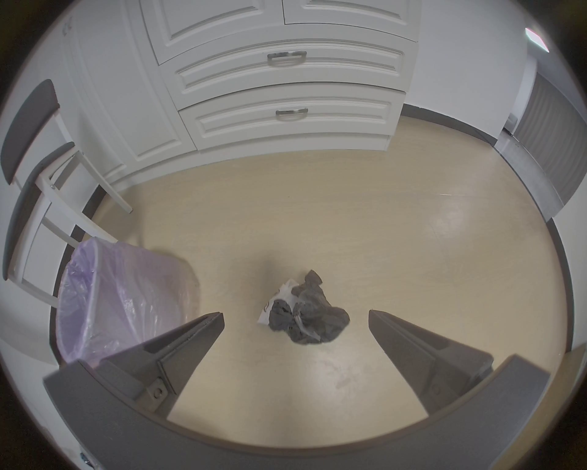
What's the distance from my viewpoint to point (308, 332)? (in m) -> 0.162
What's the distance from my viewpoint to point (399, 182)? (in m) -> 0.482
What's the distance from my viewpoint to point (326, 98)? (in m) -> 0.408
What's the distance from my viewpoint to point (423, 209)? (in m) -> 0.420
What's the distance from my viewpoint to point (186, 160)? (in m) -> 0.593
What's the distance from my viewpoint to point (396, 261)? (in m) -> 0.350
